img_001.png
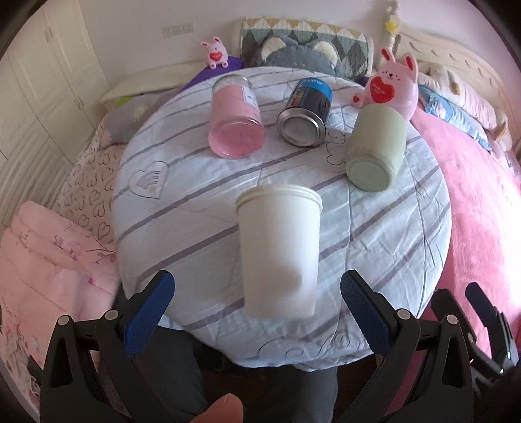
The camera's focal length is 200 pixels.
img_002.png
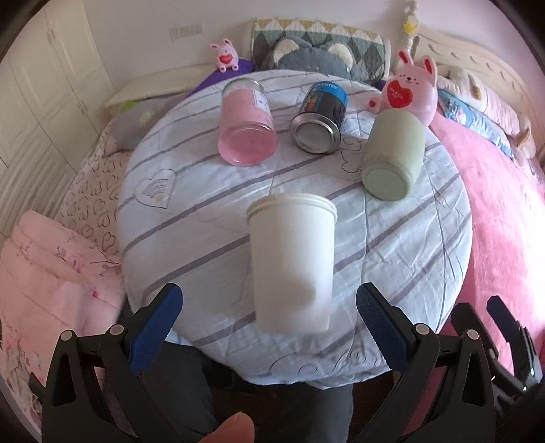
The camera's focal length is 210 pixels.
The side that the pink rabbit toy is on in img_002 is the right.
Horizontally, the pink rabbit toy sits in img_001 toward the right.
